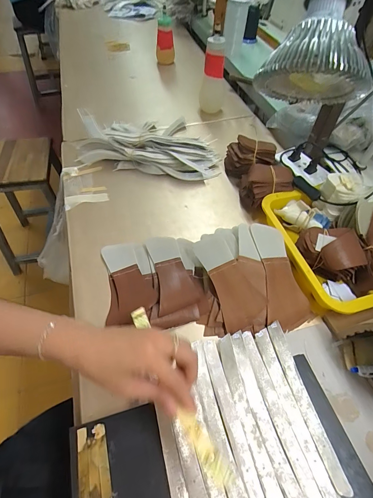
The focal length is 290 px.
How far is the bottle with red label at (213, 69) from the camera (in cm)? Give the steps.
Opposite edges: (213, 35), (210, 114)
Real size: about 21.7 cm
Size in pixels = sqrt((213 - 210)^2 + (114 - 35)^2) = 79 px
Distance from the camera = focal length * real size / size in pixels = 290 * 21.7 / 79 = 79.7 cm
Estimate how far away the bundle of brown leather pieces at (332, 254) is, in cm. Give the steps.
Opposite edges: (297, 247), (367, 247)
Real size: about 11.6 cm
Size in pixels = 367 - 297 = 70 px
Distance from the camera = focal length * real size / size in pixels = 290 * 11.6 / 70 = 48.1 cm
